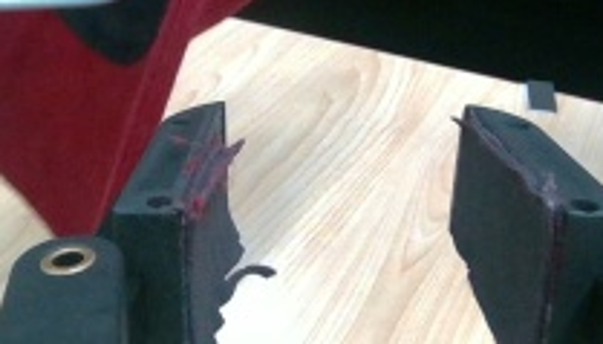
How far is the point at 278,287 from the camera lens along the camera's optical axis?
1.137 feet

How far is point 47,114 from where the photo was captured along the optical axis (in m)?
0.227

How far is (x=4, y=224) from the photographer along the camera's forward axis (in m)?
0.387

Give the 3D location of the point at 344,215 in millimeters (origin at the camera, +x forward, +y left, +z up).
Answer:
(395, -27, -27)

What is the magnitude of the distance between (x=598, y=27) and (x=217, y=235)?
1.297 meters

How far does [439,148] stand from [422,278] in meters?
0.129

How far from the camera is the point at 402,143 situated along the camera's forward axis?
0.458 meters

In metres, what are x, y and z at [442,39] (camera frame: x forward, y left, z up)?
(1.385, -0.312, 0.295)

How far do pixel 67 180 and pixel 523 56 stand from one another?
1.240 m

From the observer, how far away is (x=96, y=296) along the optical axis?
0.065 m

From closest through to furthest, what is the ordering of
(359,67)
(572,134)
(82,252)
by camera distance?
(82,252) < (572,134) < (359,67)

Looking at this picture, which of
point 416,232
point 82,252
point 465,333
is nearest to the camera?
point 82,252

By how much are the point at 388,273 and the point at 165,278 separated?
28.9 centimetres

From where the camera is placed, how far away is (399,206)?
0.401 m

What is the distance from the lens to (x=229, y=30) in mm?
614

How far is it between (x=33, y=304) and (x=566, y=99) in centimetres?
50.8

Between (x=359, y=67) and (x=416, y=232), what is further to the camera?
(x=359, y=67)

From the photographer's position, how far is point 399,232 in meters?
0.382

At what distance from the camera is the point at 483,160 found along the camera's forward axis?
9.8 centimetres

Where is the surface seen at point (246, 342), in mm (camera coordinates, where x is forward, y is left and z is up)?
(318, 28, -85)

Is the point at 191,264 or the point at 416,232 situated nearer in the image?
the point at 191,264
